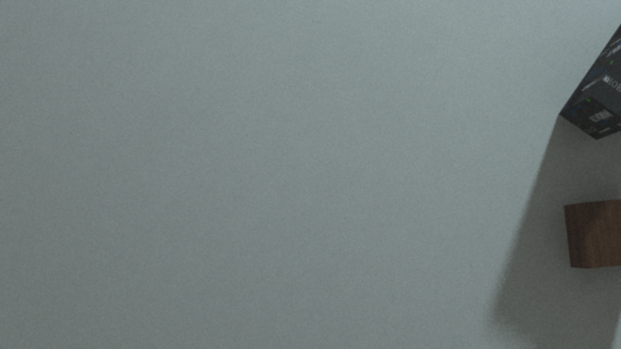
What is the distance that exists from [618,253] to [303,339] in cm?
20.3

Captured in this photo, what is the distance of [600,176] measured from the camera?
66.6cm

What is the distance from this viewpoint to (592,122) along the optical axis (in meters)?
0.637

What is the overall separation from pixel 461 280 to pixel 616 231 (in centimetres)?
10.1

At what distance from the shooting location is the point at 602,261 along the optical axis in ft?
2.041

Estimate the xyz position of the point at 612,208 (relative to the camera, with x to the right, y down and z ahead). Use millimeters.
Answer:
(183, 21, 624)

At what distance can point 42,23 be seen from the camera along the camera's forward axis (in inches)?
26.54

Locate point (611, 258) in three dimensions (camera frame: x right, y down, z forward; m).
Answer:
(0.182, 0.051, 0.622)

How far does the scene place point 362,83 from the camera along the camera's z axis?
671mm

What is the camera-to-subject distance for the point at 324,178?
666 millimetres

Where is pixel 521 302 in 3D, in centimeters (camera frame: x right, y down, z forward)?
(13.5, 8.2, 66.0)

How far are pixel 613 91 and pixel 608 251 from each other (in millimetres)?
100

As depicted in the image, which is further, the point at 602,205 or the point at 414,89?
the point at 414,89

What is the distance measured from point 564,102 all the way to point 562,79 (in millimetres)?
15

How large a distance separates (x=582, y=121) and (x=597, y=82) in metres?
0.053

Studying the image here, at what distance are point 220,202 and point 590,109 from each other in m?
0.237

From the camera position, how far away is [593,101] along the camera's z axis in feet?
1.951

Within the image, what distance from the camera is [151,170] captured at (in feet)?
2.189

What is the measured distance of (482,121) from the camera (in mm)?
669

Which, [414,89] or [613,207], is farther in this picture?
[414,89]
